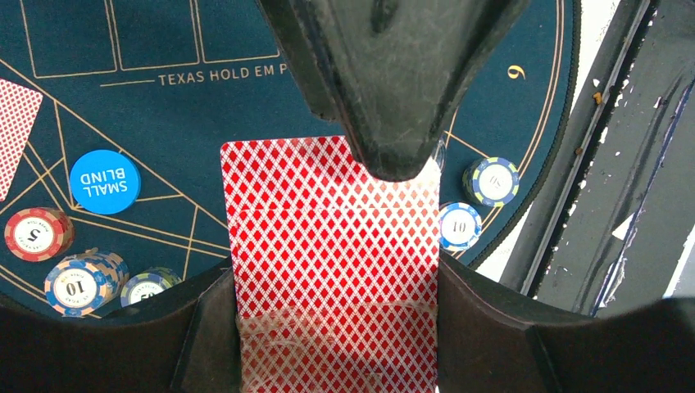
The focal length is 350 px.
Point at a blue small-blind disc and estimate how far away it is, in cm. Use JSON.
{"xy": [105, 175], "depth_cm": 26.9}
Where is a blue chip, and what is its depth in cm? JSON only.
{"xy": [459, 217], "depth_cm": 28.8}
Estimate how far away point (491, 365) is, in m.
0.07
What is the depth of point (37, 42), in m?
0.26
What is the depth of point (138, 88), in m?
0.27
